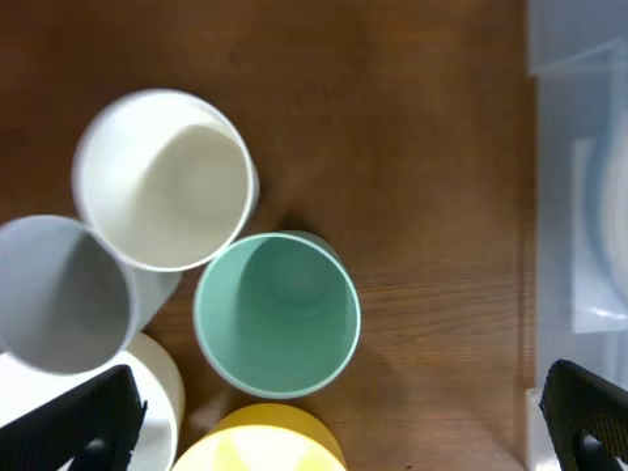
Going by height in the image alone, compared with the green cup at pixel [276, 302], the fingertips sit lower.
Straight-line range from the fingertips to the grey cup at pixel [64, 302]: 215 millimetres.
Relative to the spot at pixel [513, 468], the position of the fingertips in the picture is higher.
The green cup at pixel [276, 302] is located 186 millimetres from the end effector's fingertips.
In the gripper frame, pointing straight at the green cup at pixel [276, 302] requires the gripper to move down.
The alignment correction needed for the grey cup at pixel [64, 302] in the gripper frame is 160 millimetres to the left and 67 millimetres down.
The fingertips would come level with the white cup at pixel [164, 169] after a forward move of 168 millimetres.
